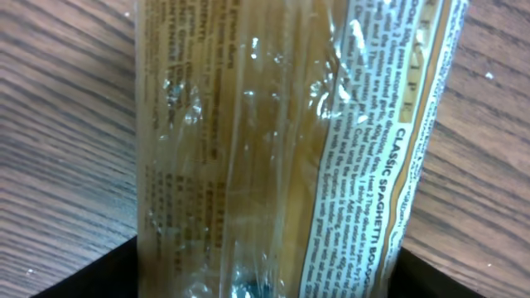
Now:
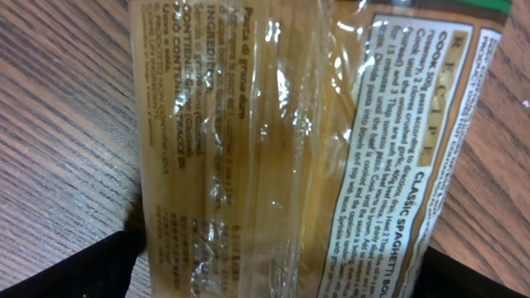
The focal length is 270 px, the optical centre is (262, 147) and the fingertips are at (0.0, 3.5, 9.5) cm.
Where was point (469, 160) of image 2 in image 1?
[455, 142]
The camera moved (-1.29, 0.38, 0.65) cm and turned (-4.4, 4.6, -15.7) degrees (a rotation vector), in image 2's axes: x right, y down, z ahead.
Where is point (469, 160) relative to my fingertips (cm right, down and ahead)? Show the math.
Same point in image 1: (455, 142)
Lens distortion: small
With the camera's turn undone = (455, 142) rotated by (4.4, -4.6, 15.7) degrees = (421, 169)
Disparity in x = 421 - 469 = -48 px
Pixels from centre = 421 - 262 = 159 px
Depth = (focal length * move right - pixels from centre * move ahead) / disparity = (270 * (-1.29) - 159 * 0.65) / (-48) = (-348.3 - 103.35) / (-48) = -451.65 / (-48) = 9.4 cm
Right of the camera = (x - centre x) * depth / focal length = (469 - 262) * 9.4 / 270 = 7.2 cm
Down from the camera = (y - centre y) * depth / focal length = (160 - 147) * 9.4 / 270 = 0.5 cm
From the fingertips = (right, down, depth) - fingertips = (7.2, 0.5, 9.4) - (0.0, 3.5, 9.5) = (7.2, -3.0, -0.1) cm
Between the fingers? no
